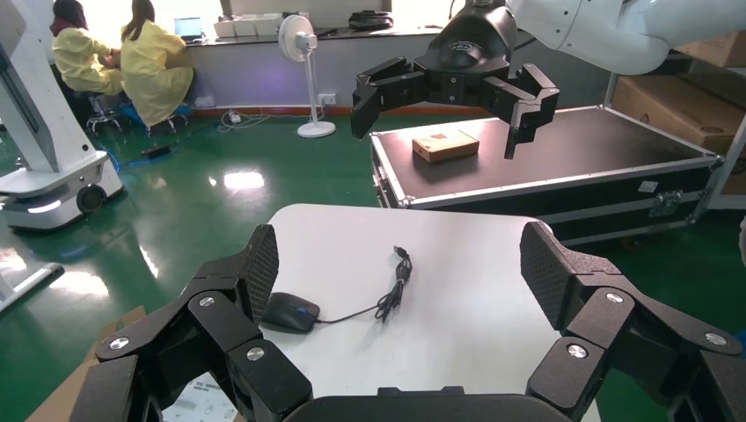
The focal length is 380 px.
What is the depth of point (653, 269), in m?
1.772
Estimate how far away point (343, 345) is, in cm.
55.2
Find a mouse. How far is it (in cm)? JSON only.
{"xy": [291, 312], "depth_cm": 58.4}
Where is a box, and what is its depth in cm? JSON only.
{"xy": [446, 145], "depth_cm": 161.0}
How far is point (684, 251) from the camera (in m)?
1.887
